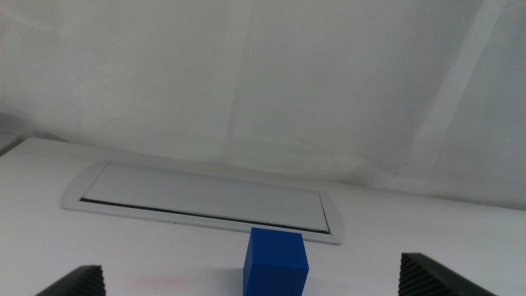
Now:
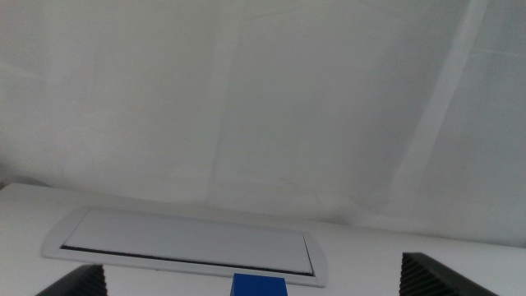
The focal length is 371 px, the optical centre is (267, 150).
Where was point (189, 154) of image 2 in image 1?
[205, 111]
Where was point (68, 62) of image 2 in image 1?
[82, 12]
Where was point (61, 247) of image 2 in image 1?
[80, 199]
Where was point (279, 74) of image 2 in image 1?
[300, 27]
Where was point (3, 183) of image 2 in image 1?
[22, 138]
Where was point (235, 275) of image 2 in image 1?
[253, 230]
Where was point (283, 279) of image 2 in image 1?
[300, 235]
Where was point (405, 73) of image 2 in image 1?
[433, 28]
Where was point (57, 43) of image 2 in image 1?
out of view
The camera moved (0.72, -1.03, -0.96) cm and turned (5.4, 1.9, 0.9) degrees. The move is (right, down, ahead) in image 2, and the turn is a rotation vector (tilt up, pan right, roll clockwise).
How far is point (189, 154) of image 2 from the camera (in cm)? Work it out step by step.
Match in image 1: (205, 111)
Lens distortion: small
Without the rotation = (205, 111) rotated by (-5.4, -1.9, -0.9) degrees = (192, 147)
Disparity in y = 147 - 154 = -7 px, too small to triangulate
Estimated depth: about 54.6 cm
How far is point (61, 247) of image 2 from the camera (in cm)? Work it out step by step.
Match in image 1: (80, 199)
Lens distortion: small
Without the rotation = (80, 199) rotated by (-5.4, -1.9, -0.9) degrees = (62, 240)
Disparity in y = 240 - 247 = -7 px, too small to triangulate
Estimated depth: about 41.9 cm
